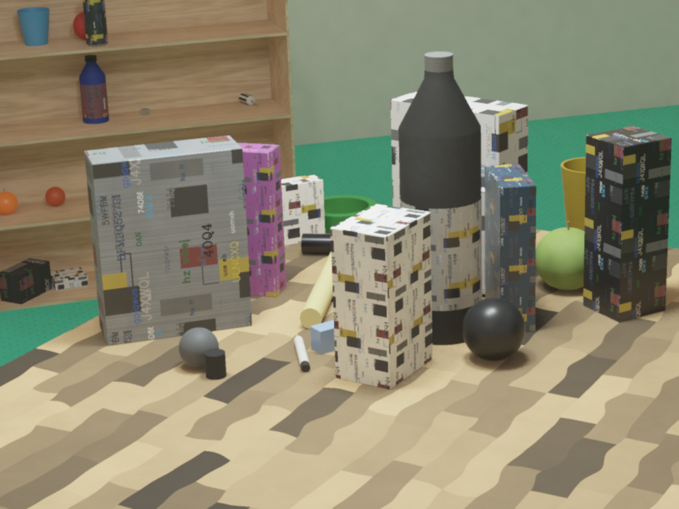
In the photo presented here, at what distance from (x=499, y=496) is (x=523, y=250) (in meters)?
0.399

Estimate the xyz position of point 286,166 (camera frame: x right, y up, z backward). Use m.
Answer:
(-0.141, 0.232, -4.057)

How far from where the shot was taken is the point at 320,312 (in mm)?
1728

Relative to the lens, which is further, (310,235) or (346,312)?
(310,235)

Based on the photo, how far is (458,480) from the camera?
137.3 cm

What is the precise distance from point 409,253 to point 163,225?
0.291m

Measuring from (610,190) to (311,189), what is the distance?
46.4cm

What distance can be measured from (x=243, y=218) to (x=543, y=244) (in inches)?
14.18

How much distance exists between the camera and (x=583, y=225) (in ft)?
6.308

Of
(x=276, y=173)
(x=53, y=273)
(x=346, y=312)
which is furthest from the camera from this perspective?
(x=53, y=273)

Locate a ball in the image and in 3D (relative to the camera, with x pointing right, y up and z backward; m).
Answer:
(494,329), at (0.159, -0.077, -1.590)

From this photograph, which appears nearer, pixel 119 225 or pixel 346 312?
pixel 346 312

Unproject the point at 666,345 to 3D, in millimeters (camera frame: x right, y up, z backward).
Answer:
(351, -97, -1653)

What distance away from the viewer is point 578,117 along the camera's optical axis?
219.81 inches

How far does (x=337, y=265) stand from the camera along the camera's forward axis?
155.5cm

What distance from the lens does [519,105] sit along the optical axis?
71.97 inches

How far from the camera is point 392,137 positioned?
1896 millimetres

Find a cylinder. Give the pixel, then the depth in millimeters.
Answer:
[215,364], 1599 millimeters

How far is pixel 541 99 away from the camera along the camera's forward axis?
5556mm
